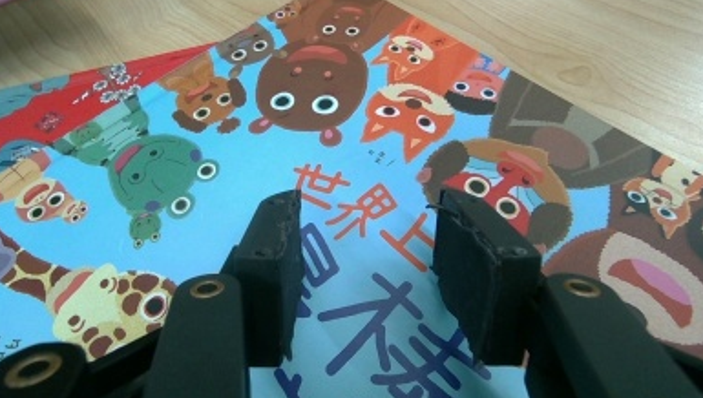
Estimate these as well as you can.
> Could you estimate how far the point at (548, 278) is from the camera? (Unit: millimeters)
That's 69 mm.
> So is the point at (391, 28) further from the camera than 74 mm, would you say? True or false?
true
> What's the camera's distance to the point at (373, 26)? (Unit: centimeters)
I'd estimate 16.4 cm.
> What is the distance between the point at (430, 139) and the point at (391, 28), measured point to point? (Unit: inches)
2.3 in
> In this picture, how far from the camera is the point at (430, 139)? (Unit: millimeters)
It's 133 mm away.
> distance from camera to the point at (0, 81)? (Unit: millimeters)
About 192 mm from the camera.
